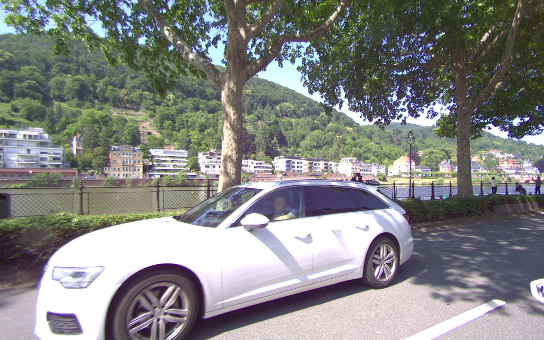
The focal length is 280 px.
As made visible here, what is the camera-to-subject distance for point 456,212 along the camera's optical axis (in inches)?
420

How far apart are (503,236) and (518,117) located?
31.0 m

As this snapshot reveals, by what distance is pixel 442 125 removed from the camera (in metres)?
26.6

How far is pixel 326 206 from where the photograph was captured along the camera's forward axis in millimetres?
3872

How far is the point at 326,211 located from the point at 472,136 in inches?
1312

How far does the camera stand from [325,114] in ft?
66.7

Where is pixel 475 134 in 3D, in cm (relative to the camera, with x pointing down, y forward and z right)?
(-382, 2956, 2139)

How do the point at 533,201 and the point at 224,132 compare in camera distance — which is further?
the point at 533,201

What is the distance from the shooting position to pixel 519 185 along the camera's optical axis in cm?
2707

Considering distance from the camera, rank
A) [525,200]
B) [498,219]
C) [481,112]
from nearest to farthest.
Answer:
1. [498,219]
2. [525,200]
3. [481,112]

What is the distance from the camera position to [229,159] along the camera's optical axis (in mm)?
8152

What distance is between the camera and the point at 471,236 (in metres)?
7.32

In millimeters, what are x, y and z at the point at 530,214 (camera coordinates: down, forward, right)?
(1732, 11945, 10990)

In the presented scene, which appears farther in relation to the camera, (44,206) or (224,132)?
(44,206)

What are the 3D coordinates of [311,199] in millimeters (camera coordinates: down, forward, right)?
(364, 3937, 533)

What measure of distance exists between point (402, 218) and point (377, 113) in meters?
18.2

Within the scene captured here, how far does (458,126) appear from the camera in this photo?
1539 cm

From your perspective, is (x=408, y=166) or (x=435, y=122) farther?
(x=435, y=122)

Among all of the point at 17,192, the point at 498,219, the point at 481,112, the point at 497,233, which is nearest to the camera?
the point at 497,233

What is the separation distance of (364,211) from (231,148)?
510 cm

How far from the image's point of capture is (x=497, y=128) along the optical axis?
30680 millimetres

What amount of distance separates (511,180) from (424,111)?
13953 mm

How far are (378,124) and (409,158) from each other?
356 inches
